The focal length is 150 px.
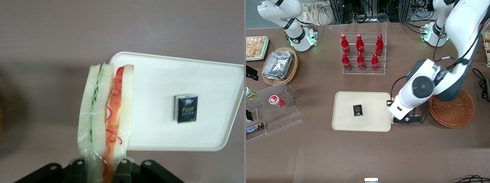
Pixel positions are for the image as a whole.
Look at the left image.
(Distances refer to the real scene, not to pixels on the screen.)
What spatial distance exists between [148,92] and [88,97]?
0.266 metres

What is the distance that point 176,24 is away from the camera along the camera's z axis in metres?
0.351

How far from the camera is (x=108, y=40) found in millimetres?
343

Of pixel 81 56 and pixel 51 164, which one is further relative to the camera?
pixel 81 56

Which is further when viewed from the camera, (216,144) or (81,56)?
(216,144)

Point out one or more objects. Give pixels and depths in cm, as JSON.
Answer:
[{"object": "cream tray", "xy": [160, 95], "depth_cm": 39.1}, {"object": "sandwich", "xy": [107, 114], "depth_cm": 12.9}]

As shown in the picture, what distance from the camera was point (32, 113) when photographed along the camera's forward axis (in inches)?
14.53

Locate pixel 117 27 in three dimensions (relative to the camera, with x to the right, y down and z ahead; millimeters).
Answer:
(-12, -150, 338)

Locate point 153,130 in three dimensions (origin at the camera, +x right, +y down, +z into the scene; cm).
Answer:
(8.7, 10.5, 41.7)

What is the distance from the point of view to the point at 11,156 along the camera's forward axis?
0.392 meters

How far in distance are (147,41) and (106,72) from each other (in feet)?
0.792

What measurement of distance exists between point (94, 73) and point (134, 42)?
0.757 ft

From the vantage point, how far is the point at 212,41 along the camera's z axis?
0.371 meters

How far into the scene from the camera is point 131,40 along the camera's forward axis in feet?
1.146

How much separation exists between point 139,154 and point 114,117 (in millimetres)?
350

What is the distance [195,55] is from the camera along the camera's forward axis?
0.376m

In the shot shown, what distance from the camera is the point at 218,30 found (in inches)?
14.37

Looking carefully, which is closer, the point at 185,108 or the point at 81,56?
the point at 81,56
